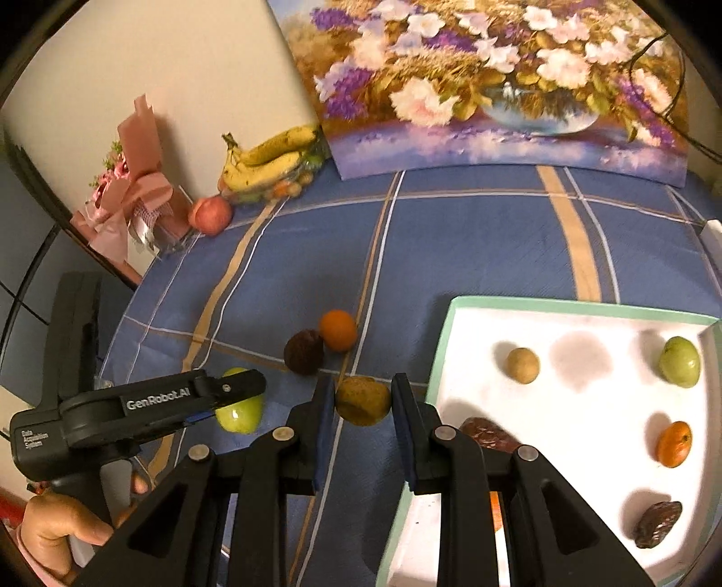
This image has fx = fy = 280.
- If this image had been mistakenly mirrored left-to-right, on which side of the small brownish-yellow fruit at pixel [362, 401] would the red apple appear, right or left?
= right
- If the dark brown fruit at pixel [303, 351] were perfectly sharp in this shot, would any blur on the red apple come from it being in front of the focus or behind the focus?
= behind the focus
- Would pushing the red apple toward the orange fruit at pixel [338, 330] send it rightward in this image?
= yes
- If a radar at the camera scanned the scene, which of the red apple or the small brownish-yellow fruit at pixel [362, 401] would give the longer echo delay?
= the red apple
